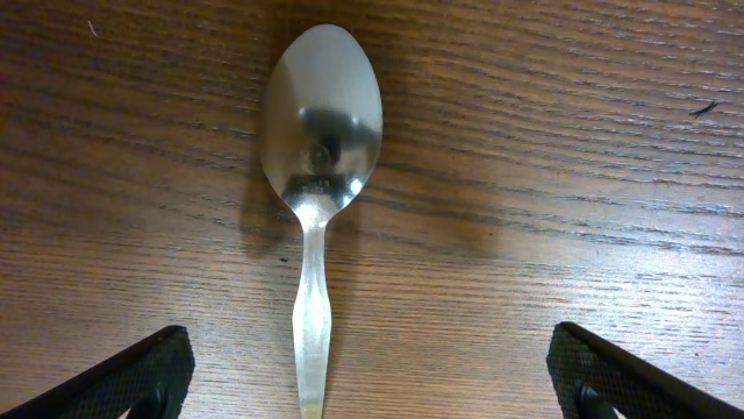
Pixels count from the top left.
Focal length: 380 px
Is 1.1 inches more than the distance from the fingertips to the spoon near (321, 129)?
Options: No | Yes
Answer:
No
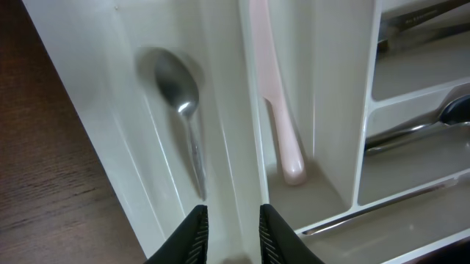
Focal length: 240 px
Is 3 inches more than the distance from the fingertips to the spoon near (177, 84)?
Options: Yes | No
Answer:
No
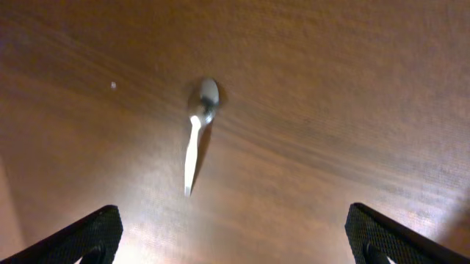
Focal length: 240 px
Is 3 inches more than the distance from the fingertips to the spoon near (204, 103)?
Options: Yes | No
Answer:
No
